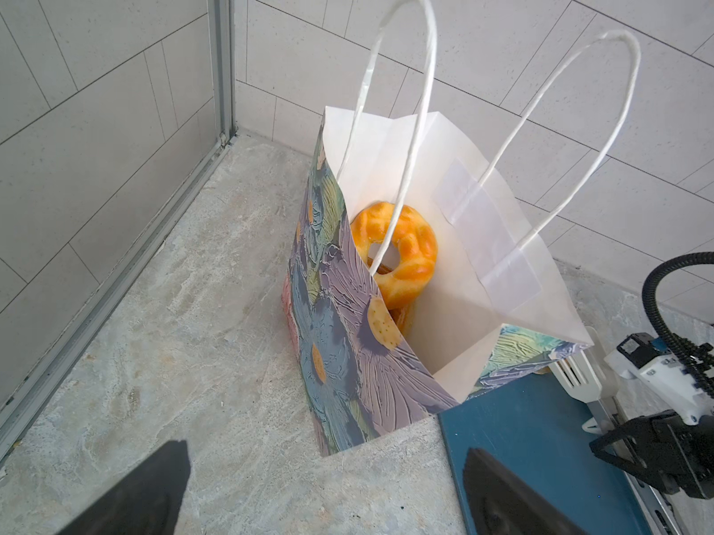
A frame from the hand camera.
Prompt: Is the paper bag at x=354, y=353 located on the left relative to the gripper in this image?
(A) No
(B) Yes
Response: A

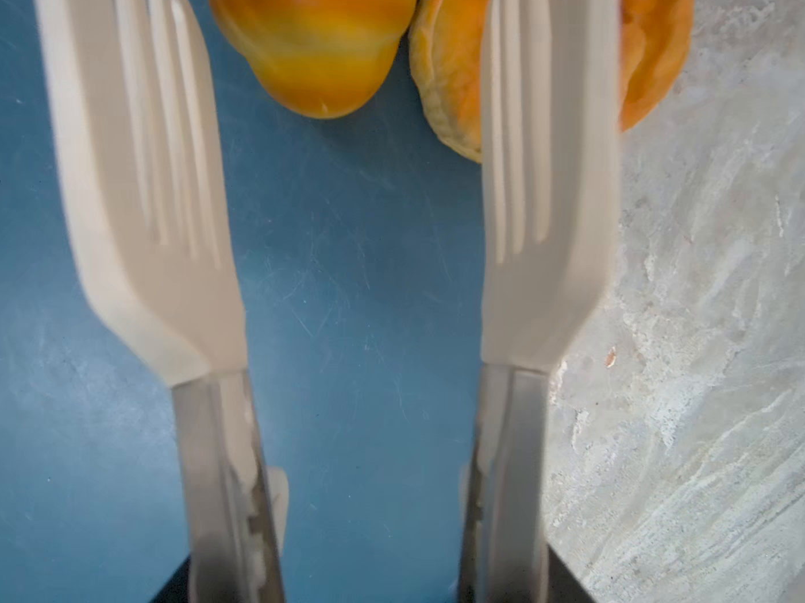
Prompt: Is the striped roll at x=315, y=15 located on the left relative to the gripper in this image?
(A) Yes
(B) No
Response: A

